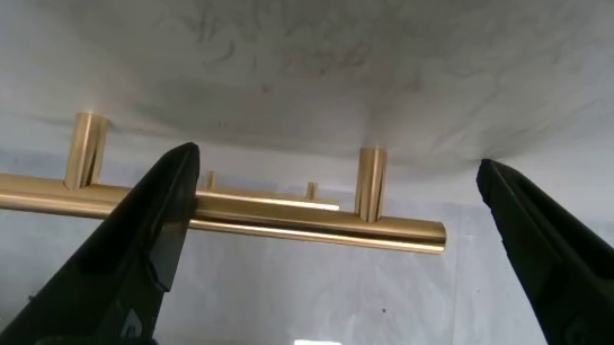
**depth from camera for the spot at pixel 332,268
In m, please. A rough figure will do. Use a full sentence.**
The spot at pixel 332,268 lies at roughly 0.49 meters from the camera.

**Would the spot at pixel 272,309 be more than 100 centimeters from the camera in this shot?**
No

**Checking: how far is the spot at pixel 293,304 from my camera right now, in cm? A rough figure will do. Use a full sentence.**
The spot at pixel 293,304 has a depth from the camera of 49 centimeters.

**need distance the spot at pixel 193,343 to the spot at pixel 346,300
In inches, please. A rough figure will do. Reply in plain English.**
Straight-line distance, the spot at pixel 193,343 to the spot at pixel 346,300: 8 inches.

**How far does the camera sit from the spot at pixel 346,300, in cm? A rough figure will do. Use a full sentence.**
The spot at pixel 346,300 sits 50 centimeters from the camera.

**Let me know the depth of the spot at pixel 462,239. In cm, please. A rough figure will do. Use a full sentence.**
From the lens, the spot at pixel 462,239 is about 50 centimeters away.

